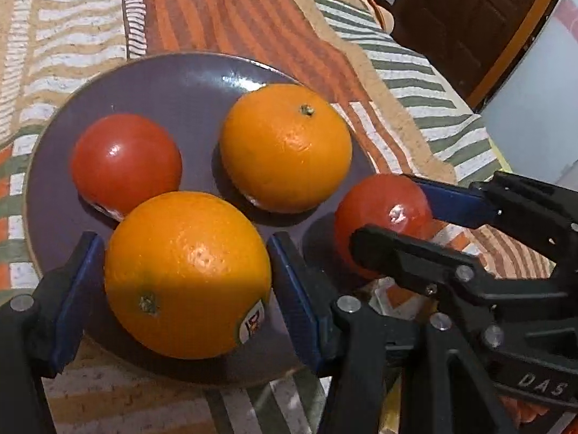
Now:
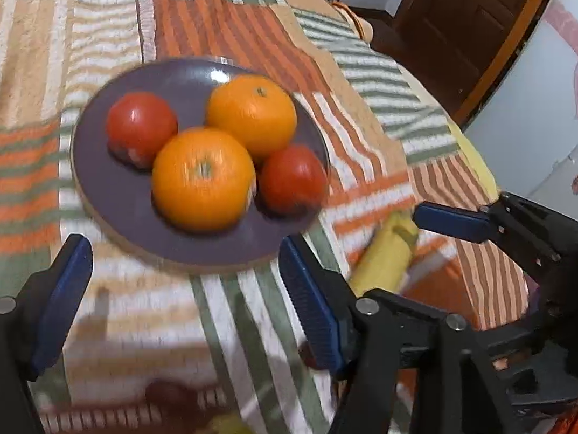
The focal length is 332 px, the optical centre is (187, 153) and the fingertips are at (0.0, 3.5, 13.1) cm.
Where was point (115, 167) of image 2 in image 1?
[88, 225]
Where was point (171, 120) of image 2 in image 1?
[171, 158]
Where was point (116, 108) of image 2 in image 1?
[87, 139]
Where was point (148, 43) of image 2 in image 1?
[136, 31]
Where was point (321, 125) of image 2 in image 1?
[366, 147]
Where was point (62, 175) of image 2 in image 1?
[13, 234]
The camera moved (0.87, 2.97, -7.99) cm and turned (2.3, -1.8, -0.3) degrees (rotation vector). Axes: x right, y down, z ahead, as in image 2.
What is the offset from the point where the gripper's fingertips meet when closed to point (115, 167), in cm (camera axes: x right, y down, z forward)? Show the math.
Match in image 1: (88, 225)
Lens distortion: small
Without the rotation = (88, 225) rotated by (-2.3, 1.8, 0.3) degrees = (98, 238)
Parallax in y = 238 - 167 = 71 px
Pixels from centre = 238 - 153 = 85 px
Depth = (focal length * move down - pixels from centre * move ahead) / parallax = (332 * 2.97 - 85 * (-7.99)) / 71 = (986.04 - (-679.15)) / 71 = 1665.19 / 71 = 23.5 cm
Right of the camera = (x - centre x) * depth / focal length = (115 - 187) * 23.5 / 332 = -5.1 cm
Down from the camera = (y - centre y) * depth / focal length = (167 - 153) * 23.5 / 332 = 1.0 cm
From the fingertips = (right, down, depth) - fingertips = (-5.1, 1.0, 23.5) - (0.0, 3.5, 13.1) = (-5.1, -2.5, 10.4) cm
Is that point where the fingertips would close? no
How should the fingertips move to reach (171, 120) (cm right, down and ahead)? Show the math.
Match in image 1: (171, 158)
Lens distortion: small
Without the rotation = (171, 158) rotated by (-2.3, 1.8, 0.3) degrees = (181, 171)
Parallax in y = 171 - 120 = 51 px
Pixels from centre = 171 - 153 = 18 px
Depth = (focal length * move down - pixels from centre * move ahead) / parallax = (332 * 2.97 - 18 * (-7.99)) / 51 = (986.04 - (-143.82)) / 51 = 1129.86 / 51 = 22.2 cm
Right of the camera = (x - centre x) * depth / focal length = (171 - 187) * 22.2 / 332 = -1.1 cm
Down from the camera = (y - centre y) * depth / focal length = (120 - 153) * 22.2 / 332 = -2.2 cm
From the fingertips = (right, down, depth) - fingertips = (-1.1, -2.2, 22.2) - (0.0, 3.5, 13.1) = (-1.1, -5.7, 9.1) cm
Is that point where the fingertips would close? no
